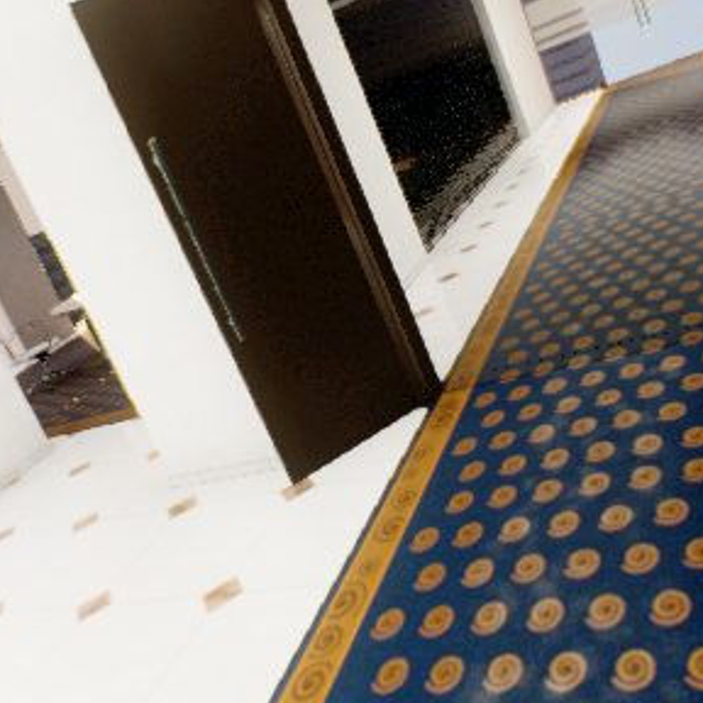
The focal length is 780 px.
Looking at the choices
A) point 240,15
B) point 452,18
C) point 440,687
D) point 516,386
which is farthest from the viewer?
point 452,18

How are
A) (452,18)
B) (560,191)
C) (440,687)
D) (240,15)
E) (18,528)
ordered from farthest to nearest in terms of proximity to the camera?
(452,18), (560,191), (18,528), (240,15), (440,687)

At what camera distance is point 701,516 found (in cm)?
255

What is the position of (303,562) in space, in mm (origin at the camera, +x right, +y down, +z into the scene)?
(-196, 853, 3271)

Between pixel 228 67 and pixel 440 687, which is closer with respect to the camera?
pixel 440 687

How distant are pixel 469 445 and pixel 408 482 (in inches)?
13.1

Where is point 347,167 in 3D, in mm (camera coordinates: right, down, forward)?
(-20, -936, 3875)

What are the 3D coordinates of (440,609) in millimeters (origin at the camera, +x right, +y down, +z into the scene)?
(292, 839, 2650)

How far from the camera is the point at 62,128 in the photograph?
3803 millimetres

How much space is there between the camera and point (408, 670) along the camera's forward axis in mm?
2452

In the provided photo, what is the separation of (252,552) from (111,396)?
13.6ft

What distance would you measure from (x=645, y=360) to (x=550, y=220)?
332cm

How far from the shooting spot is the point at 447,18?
10264mm

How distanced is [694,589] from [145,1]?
3.12 metres

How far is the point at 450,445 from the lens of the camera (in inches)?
145

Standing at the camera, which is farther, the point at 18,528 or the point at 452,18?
the point at 452,18

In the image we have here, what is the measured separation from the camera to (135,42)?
337 centimetres

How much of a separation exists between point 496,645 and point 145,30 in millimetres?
2846

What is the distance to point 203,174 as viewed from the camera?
3.57 metres

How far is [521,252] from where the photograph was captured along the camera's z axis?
6200 mm

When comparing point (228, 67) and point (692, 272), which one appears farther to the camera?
point (692, 272)

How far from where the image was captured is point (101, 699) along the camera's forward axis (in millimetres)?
2967

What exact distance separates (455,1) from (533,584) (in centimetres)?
1011
